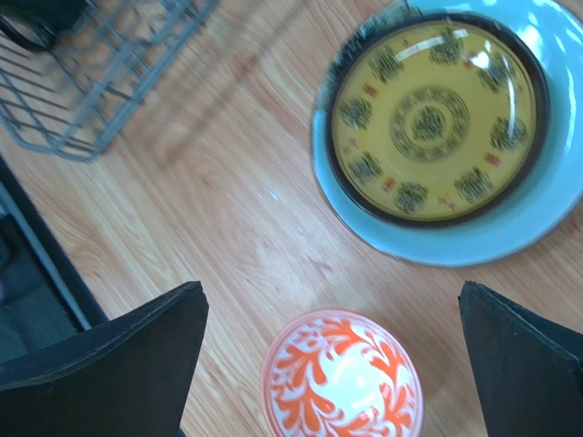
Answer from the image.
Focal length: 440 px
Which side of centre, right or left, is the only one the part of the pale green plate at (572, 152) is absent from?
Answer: left
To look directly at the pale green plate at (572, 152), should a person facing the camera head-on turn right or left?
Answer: left
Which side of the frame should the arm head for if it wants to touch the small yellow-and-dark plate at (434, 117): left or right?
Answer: right
